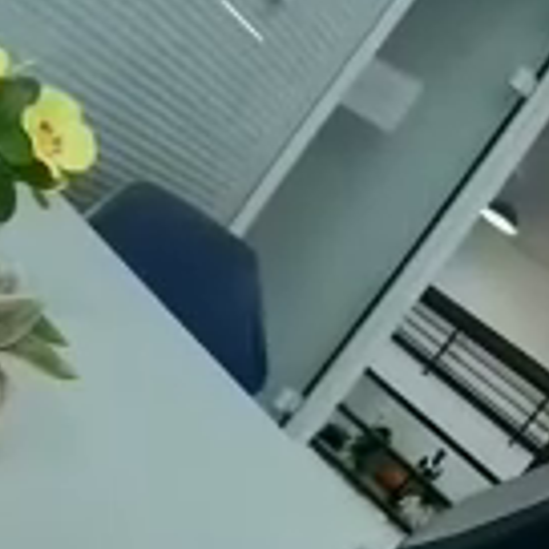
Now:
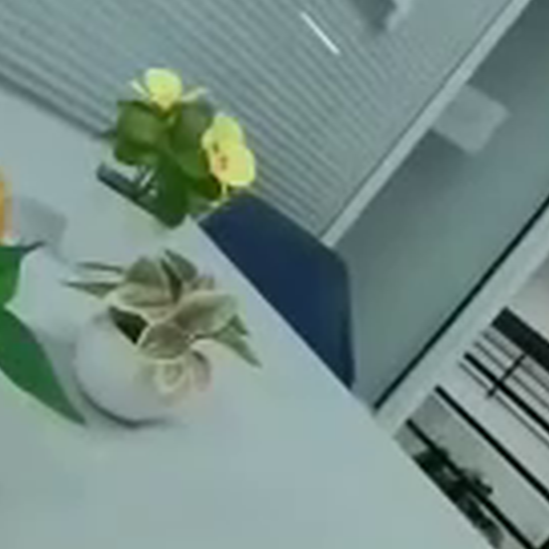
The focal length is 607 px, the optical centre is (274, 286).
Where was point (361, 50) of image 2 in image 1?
[263, 27]
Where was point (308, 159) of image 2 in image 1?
[214, 143]
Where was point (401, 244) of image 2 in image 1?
[320, 226]
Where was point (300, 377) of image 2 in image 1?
[171, 378]
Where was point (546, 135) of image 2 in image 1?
[464, 109]
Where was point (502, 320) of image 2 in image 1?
[429, 298]
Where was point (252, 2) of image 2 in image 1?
out of view
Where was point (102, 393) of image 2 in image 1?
out of view
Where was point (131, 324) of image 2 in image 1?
out of view
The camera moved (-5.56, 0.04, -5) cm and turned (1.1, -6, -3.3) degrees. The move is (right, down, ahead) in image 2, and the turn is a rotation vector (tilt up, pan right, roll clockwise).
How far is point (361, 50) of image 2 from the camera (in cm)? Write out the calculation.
In image 1: (263, 27)
Lens distortion: too large to triangulate
Estimated depth: about 110.8 cm
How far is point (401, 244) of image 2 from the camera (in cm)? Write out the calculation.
In image 1: (320, 226)
Lens distortion: small
Corrected for the turn = (320, 226) rotated by (-1.1, 6, 3.3) degrees = (388, 242)
Parallax in x = 388 - 401 = -13 px
Pixels from centre = 388 - 274 = 114 px
Depth = (focal length * move right - pixels from centre * move ahead) / parallax = (607 * (-5.56) - 114 * (-5)) / (-13) = (-3374.92 - (-570)) / (-13) = -2804.92 / (-13) = 215.8 cm
